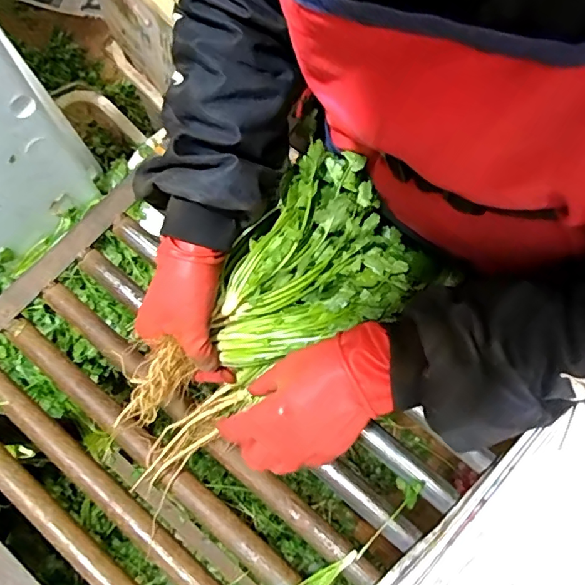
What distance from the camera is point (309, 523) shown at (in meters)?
0.43

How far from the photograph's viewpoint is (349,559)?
0.42 meters

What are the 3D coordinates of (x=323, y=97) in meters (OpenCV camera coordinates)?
(0.015, -0.096, 0.249)

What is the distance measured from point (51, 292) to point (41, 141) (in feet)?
1.02

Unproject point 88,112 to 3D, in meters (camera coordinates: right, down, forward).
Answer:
(-0.412, -0.364, 1.018)

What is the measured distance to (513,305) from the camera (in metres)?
0.31

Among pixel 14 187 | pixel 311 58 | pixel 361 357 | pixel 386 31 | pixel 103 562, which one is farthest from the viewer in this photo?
pixel 14 187

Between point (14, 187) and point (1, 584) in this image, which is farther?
point (14, 187)

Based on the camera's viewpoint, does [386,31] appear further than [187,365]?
No

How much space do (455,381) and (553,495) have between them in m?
0.15

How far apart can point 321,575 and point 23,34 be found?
1.77 meters

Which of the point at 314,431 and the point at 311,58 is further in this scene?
the point at 314,431

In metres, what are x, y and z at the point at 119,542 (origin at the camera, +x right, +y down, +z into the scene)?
(-0.374, 0.540, 1.087)

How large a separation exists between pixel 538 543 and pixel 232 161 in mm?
354

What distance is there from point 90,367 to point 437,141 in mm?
761

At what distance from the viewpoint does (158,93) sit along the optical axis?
103.8 cm

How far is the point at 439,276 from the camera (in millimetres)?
468

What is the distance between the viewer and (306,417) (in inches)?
13.56

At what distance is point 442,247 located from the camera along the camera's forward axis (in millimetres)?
434

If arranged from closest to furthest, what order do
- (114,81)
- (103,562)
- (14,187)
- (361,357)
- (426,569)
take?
(361,357), (426,569), (103,562), (14,187), (114,81)

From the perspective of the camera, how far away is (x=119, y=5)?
83.6 cm

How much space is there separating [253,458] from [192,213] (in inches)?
7.26

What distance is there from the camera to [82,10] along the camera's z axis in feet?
5.06
